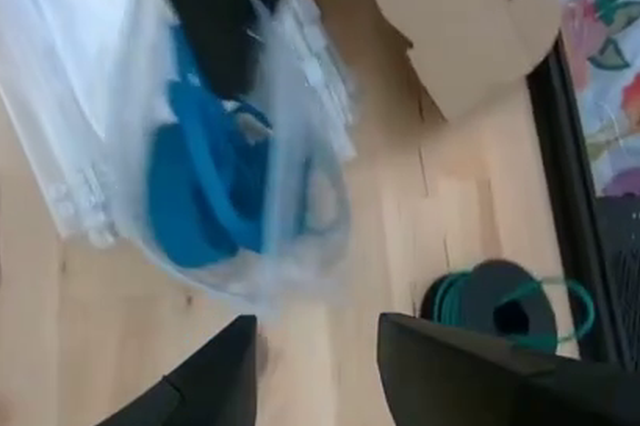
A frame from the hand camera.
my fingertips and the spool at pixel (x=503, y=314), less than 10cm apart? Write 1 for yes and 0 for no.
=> 0
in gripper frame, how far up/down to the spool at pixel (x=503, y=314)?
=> down: 7.6cm
